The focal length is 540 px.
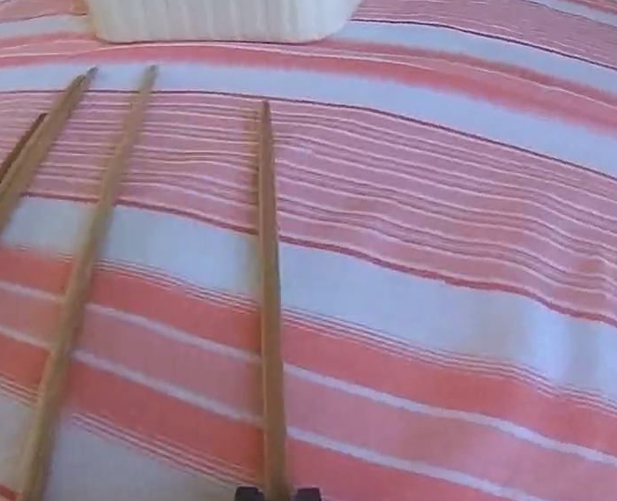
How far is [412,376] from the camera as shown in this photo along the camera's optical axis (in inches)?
5.65

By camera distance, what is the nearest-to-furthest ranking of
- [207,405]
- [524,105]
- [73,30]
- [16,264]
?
[207,405] → [16,264] → [524,105] → [73,30]

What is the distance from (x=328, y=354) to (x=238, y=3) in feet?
0.693

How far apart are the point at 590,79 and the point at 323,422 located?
0.240 metres

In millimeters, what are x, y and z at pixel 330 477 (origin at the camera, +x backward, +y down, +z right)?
(-125, 55, 6)

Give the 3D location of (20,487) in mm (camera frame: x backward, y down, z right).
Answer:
(-120, 60, -77)

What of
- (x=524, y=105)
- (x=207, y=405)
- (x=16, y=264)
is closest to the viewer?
(x=207, y=405)

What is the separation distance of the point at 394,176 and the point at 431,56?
0.106 m

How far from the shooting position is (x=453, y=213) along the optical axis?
18.8 cm

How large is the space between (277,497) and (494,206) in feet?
0.418

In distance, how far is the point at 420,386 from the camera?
141mm

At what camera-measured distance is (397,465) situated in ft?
0.414

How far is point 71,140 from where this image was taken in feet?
0.779

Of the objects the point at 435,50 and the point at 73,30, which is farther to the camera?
the point at 73,30

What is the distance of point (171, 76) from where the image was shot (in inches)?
10.52

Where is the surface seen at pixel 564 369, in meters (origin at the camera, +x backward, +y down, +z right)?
(-0.143, 0.031, 0.075)

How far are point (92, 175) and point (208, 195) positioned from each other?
57 millimetres

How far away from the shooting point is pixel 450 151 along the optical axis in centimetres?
21.3

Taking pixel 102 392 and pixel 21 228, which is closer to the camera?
pixel 102 392

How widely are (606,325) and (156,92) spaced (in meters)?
0.224

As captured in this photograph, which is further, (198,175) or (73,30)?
(73,30)

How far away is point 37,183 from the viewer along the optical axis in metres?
0.215

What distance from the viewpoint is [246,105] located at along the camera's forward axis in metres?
0.241
